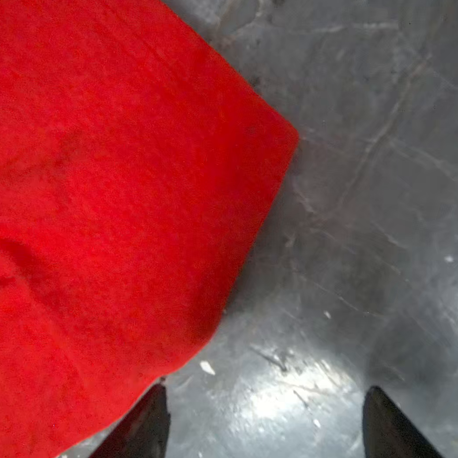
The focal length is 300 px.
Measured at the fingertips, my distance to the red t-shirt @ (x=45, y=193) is 10.9 cm.
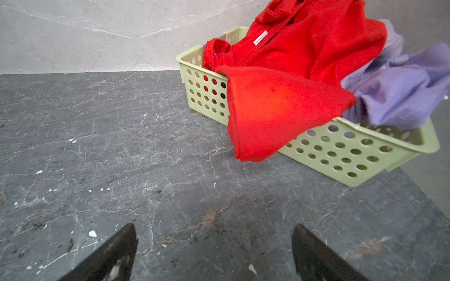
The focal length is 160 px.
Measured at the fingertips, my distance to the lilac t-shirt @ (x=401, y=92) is 20.2 cm.
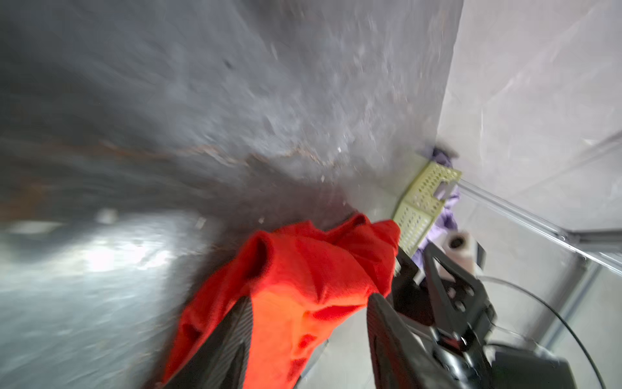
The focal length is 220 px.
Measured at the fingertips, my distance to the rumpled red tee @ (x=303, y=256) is 3.6 cm.
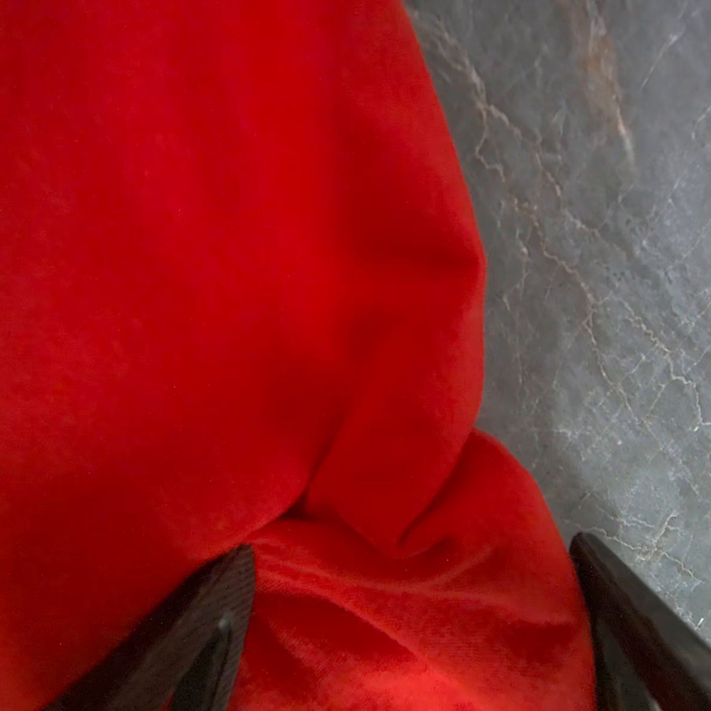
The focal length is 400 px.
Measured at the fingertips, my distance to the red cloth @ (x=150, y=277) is 8.1 cm.
